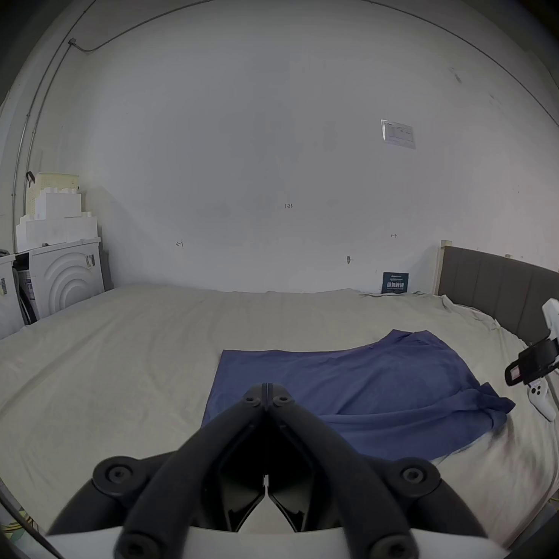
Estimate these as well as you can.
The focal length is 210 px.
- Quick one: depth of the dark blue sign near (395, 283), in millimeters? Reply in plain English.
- From the look of it, the dark blue sign near (395, 283) is 1125 mm from the camera.
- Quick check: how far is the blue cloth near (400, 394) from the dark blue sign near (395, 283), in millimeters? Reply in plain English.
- A string stretched from the blue cloth near (400, 394) to the dark blue sign near (395, 283) would measure 942 mm.
